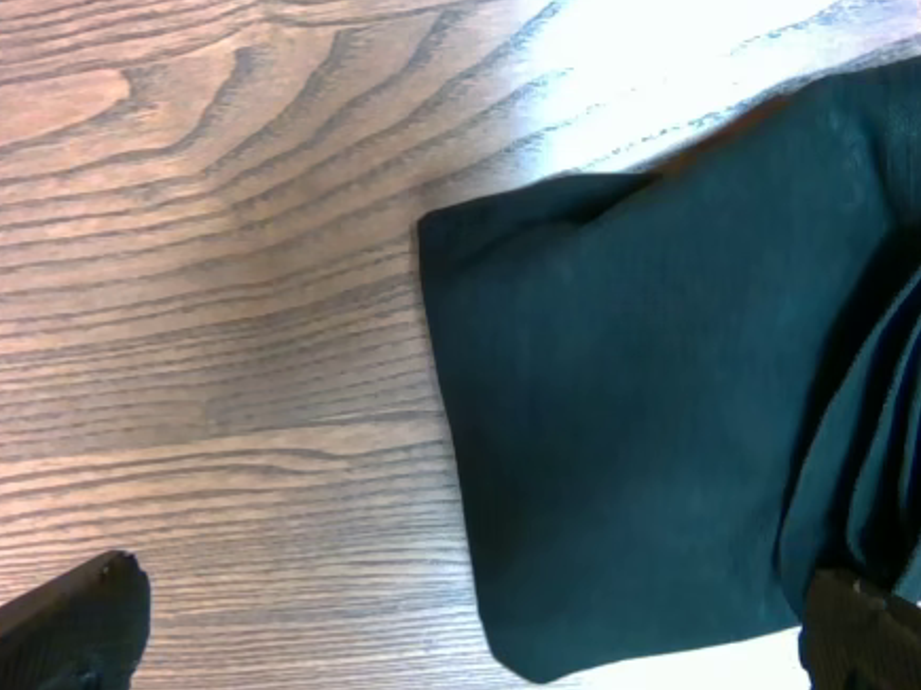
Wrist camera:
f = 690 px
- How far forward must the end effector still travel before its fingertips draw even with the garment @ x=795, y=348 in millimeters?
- 113 mm.
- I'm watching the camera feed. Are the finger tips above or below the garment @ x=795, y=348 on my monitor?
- Below.
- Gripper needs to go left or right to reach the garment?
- Right.
